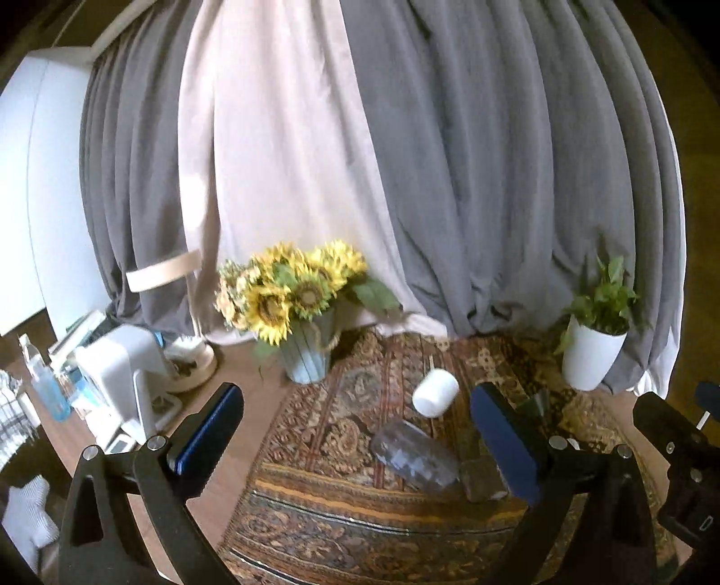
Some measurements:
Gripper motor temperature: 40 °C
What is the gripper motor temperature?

40 °C

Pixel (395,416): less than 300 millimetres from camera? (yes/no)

No.

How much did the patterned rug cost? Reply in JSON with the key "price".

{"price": "can't tell from the photo"}

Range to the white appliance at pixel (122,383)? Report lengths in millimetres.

327 millimetres.

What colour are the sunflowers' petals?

The sunflowers' petals are yellow.

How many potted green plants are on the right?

Just one

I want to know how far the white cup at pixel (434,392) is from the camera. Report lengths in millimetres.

424 millimetres.

